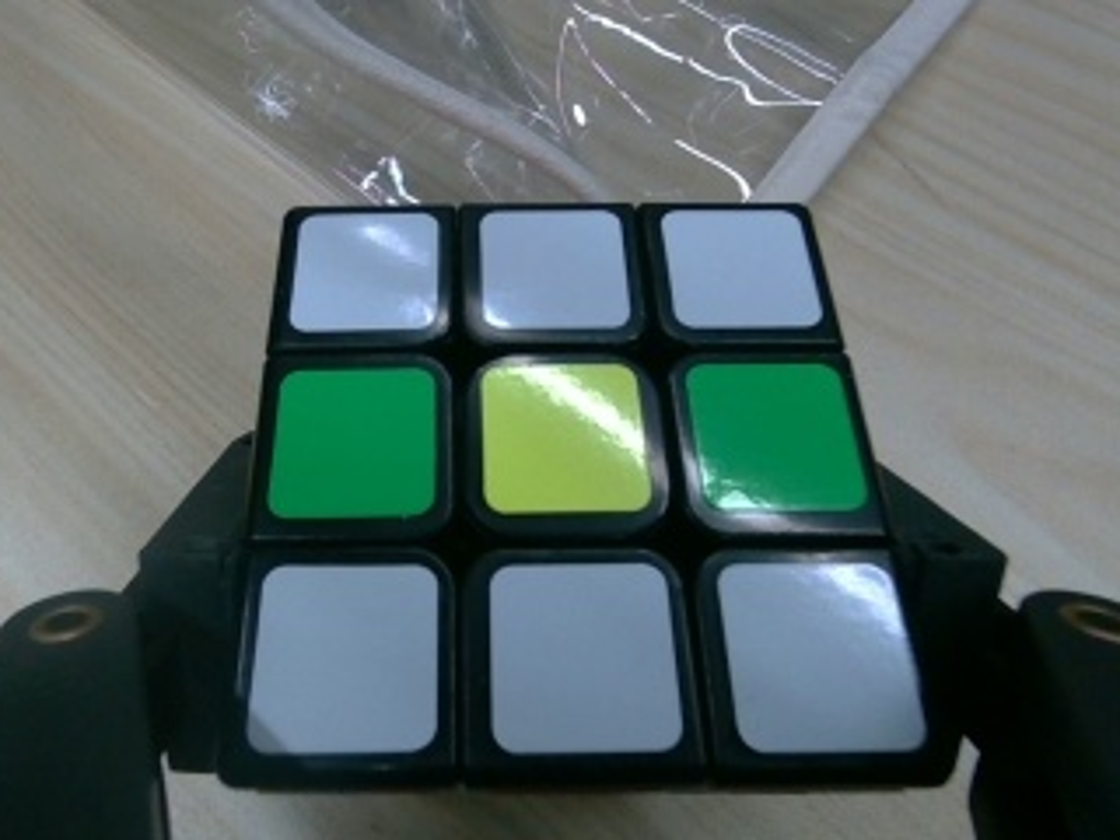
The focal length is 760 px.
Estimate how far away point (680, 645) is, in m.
0.066
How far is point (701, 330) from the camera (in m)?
0.081
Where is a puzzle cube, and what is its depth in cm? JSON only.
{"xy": [568, 509], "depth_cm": 7.2}
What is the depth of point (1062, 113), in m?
0.176
